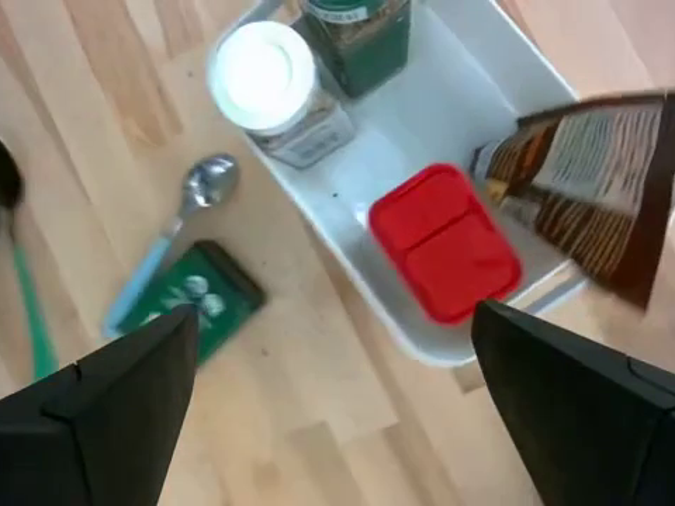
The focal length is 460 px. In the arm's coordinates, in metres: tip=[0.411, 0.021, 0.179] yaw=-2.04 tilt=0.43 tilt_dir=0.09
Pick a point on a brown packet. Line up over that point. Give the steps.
Brown packet: pixel (601, 177)
Going straight down, the gripper lands at: (381, 288)
Offset right in the image ≈ 0.093 m
Offset up in the image ≈ 0.049 m
Image right, in the arm's axes = (cos(yaw), sin(yaw)) = (cos(-2.04), sin(-2.04)) = (-0.452, -0.892)
Image up, in the arm's axes = (-sin(yaw), cos(yaw)) = (0.892, -0.452)
Move = offset right * image right + offset up * image up = 0.093 * (-0.452, -0.892) + 0.049 * (0.892, -0.452) = (0.002, -0.105) m
Goal = tip + move = (0.411, 0.021) + (0.002, -0.105) = (0.413, -0.084) m
Distance to move = sqrt(0.002^2 + (-0.105)^2) = 0.105 m
Lined up to begin with (within 0.02 m)? 0.105 >= 0.02, so no
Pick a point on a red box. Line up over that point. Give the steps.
Red box: pixel (443, 259)
Going straight down, the gripper lands at: (381, 288)
Offset right in the image ≈ 0.028 m
Offset up in the image ≈ 0.014 m
Image right, in the arm's axes = (cos(yaw), sin(yaw)) = (cos(-2.04), sin(-2.04)) = (-0.452, -0.892)
Image up, in the arm's axes = (-sin(yaw), cos(yaw)) = (0.892, -0.452)
Move = offset right * image right + offset up * image up = 0.028 * (-0.452, -0.892) + 0.014 * (0.892, -0.452) = (0.000, -0.031) m
Goal = tip + move = (0.411, 0.021) + (0.000, -0.031) = (0.411, -0.010) m
Distance to move = sqrt(0.000^2 + (-0.031)^2) = 0.031 m
Lined up to begin with (within 0.02 m)? 0.031 >= 0.02, so no
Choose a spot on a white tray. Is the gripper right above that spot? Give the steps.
White tray: pixel (380, 152)
Going straight down, the gripper lands at: (381, 288)
Offset right in the image ≈ -0.005 m
Offset up in the image ≈ 0.079 m
Image right, in the arm's axes = (cos(yaw), sin(yaw)) = (cos(-2.04), sin(-2.04)) = (-0.452, -0.892)
Image up, in the arm's axes = (-sin(yaw), cos(yaw)) = (0.892, -0.452)
Move = offset right * image right + offset up * image up = -0.005 * (-0.452, -0.892) + 0.079 * (0.892, -0.452) = (0.073, -0.031) m
Goal = tip + move = (0.411, 0.021) + (0.073, -0.031) = (0.484, -0.010) m
Distance to move = sqrt(0.073^2 + (-0.031)^2) = 0.079 m
Lined up (within 0.02 m)? 0.079 >= 0.02, so no
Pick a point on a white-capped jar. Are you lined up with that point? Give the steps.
White-capped jar: pixel (265, 78)
Going straight down, the gripper lands at: (381, 288)
Offset right in the image ≈ -0.044 m
Offset up in the image ≈ 0.089 m
Image right, in the arm's axes = (cos(yaw), sin(yaw)) = (cos(-2.04), sin(-2.04)) = (-0.452, -0.892)
Image up, in the arm's axes = (-sin(yaw), cos(yaw)) = (0.892, -0.452)
Move = offset right * image right + offset up * image up = -0.044 * (-0.452, -0.892) + 0.089 * (0.892, -0.452) = (0.099, -0.001) m
Goal = tip + move = (0.411, 0.021) + (0.099, -0.001) = (0.510, 0.020) m
Distance to move = sqrt(0.099^2 + (-0.001)^2) = 0.099 m
Lined up (within 0.02 m)? 0.099 >= 0.02, so no
